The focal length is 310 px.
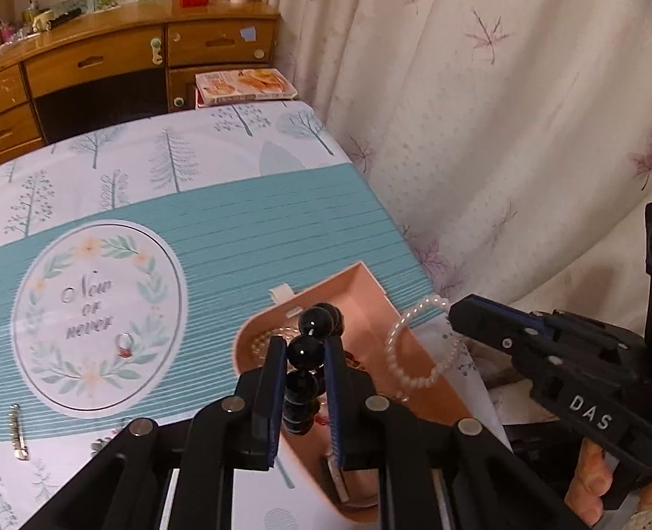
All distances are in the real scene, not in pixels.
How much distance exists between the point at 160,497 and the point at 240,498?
175mm

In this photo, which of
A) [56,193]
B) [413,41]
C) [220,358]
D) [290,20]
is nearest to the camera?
[220,358]

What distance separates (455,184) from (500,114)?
0.437 feet

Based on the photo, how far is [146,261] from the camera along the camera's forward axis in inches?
10.29

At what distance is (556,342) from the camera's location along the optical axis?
109 millimetres

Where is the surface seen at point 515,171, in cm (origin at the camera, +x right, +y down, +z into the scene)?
(25.0, -12.0, 32.9)

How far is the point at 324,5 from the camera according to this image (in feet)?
1.917

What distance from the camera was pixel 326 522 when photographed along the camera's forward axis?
0.582ft

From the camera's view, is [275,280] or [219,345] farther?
[275,280]

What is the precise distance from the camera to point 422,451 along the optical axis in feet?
0.198

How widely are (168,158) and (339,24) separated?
1.622 ft

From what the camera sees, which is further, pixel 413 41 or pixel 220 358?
pixel 413 41

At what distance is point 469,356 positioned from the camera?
0.954 feet

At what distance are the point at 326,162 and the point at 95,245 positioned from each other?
0.311m

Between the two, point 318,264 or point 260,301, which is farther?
point 318,264

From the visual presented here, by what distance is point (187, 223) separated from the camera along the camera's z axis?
0.974ft

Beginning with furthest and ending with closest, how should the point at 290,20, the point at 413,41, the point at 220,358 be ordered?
1. the point at 290,20
2. the point at 413,41
3. the point at 220,358

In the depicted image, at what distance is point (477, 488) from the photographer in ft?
0.156

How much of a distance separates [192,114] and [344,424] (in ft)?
1.589

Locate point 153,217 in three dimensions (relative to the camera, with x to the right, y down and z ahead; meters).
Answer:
(-0.187, -0.052, 0.290)

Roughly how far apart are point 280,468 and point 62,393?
199mm

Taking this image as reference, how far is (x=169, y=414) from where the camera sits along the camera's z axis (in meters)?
0.197

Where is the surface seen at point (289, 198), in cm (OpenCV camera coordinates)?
(-4.2, -7.8, 34.9)
